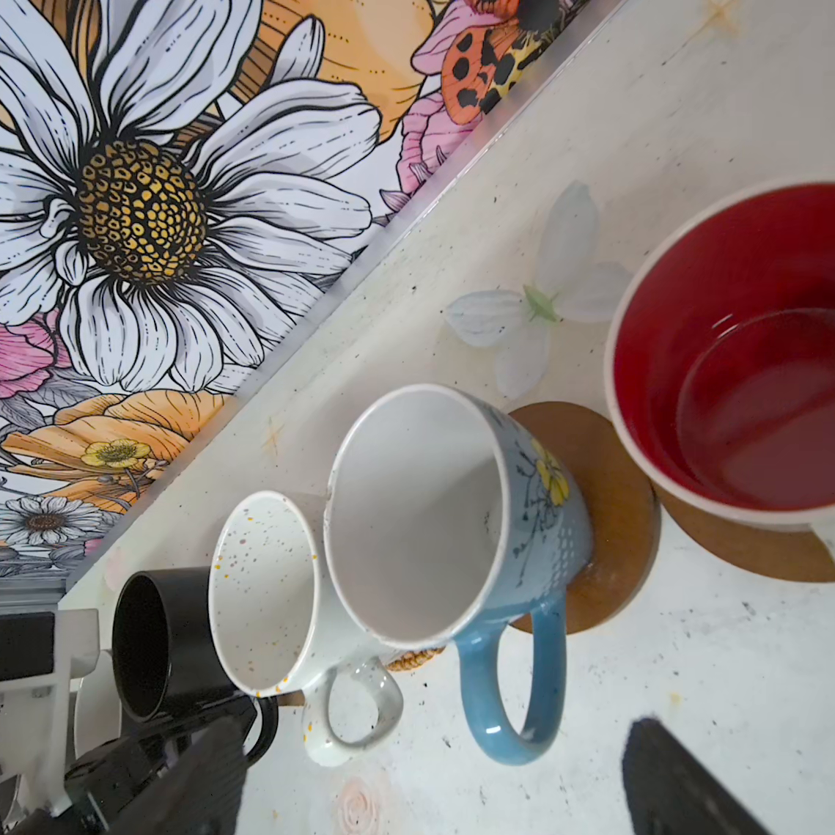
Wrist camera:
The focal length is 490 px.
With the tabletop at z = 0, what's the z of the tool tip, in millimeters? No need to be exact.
160
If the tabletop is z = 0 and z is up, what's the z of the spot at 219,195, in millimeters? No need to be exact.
96
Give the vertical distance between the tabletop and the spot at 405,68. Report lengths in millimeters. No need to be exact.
47
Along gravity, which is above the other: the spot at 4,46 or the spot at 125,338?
spot at 4,46
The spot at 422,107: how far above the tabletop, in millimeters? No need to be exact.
22
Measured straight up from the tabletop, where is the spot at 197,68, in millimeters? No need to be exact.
139
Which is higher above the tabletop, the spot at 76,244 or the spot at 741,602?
spot at 76,244
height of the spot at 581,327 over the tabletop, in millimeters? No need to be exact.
0
